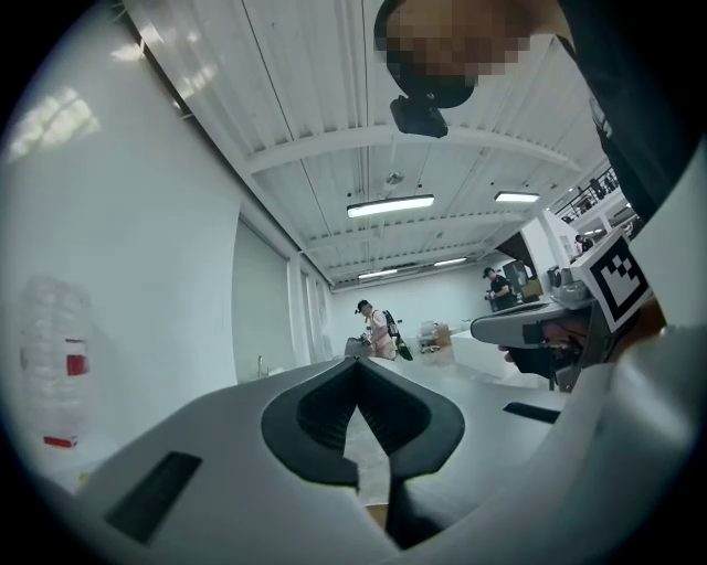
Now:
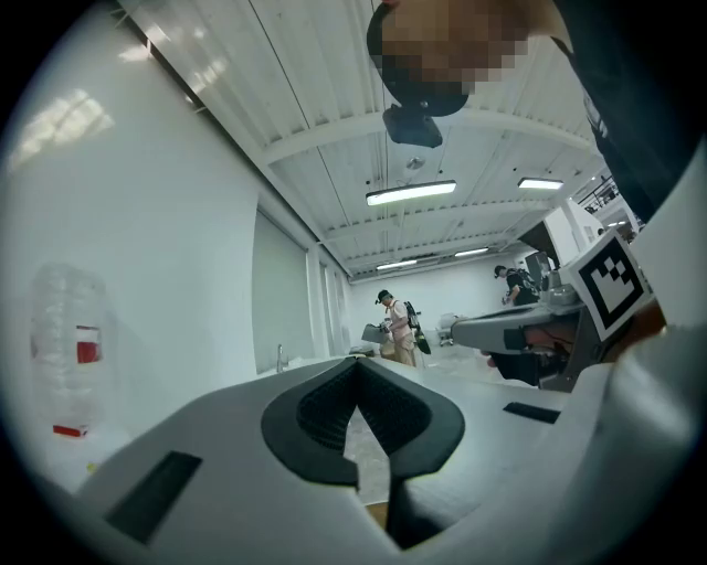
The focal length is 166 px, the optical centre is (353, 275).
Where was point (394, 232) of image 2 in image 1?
[375, 242]
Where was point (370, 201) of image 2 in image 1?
[351, 213]
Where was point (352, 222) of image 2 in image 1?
[334, 232]
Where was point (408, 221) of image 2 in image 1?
[388, 232]
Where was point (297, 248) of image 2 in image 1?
[279, 258]
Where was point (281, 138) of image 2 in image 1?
[265, 148]
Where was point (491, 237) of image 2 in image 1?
[469, 247]
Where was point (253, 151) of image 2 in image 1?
[237, 161]
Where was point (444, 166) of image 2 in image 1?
[423, 180]
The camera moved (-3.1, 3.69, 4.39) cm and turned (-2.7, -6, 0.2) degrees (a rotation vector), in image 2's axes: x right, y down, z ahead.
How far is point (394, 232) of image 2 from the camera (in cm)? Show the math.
Match in image 1: (375, 242)
Lens distortion: small
With the camera's turn undone = (375, 242) rotated by (2.7, 6, -0.2) degrees = (393, 233)
Parallax in x = 393 - 394 = -1 px, too small to triangulate
Estimated depth ≈ 352.9 cm
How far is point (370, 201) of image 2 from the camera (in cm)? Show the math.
Match in image 1: (351, 213)
Lens distortion: small
With the camera's turn undone = (351, 213) rotated by (2.7, 6, -0.2) degrees = (368, 204)
Parallax in y = 204 - 201 = 3 px, too small to triangulate
Estimated depth ≈ 198.5 cm
